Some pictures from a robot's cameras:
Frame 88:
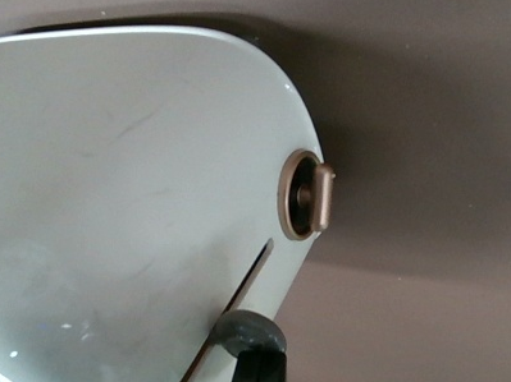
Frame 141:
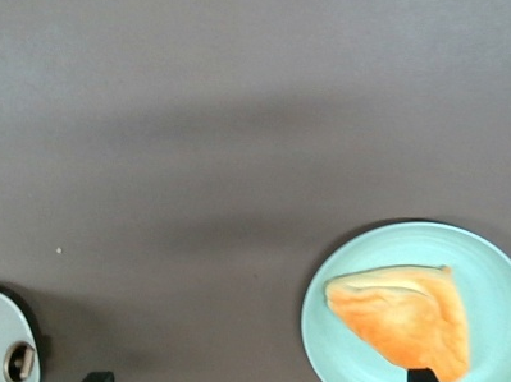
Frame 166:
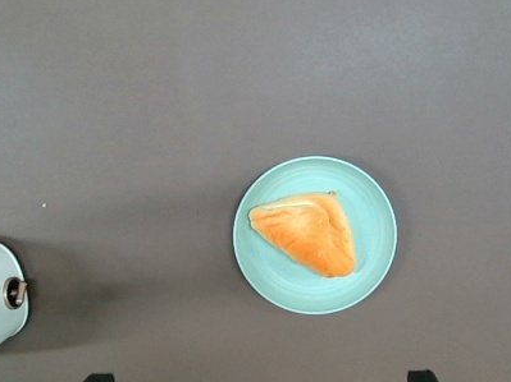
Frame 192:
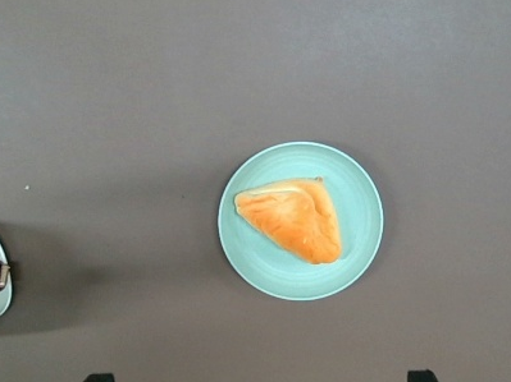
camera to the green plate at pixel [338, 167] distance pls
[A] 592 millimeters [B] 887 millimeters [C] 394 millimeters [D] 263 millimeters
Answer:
A
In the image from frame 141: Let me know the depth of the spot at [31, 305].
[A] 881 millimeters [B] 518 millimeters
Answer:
B
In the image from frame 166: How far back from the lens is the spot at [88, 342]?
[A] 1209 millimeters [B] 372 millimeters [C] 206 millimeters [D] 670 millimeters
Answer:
D
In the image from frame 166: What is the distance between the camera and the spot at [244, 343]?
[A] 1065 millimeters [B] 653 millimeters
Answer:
B
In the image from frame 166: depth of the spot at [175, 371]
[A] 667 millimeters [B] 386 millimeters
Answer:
A
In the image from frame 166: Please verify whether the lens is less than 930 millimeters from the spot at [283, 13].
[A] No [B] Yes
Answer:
B
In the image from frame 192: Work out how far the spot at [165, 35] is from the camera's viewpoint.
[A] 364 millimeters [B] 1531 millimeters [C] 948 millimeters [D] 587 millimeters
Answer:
D
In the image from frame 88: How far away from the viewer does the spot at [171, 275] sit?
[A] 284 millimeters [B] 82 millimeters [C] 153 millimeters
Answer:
C
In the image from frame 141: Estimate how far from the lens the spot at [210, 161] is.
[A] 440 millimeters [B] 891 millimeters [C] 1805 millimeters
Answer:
A
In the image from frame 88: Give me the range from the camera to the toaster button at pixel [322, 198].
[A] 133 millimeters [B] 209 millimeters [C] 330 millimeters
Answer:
B
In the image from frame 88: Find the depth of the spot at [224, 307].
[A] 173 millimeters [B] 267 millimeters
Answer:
A
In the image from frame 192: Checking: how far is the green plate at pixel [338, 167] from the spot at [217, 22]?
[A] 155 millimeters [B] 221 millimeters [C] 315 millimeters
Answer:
B
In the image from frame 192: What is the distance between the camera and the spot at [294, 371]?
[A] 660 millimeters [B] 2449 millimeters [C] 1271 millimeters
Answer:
A
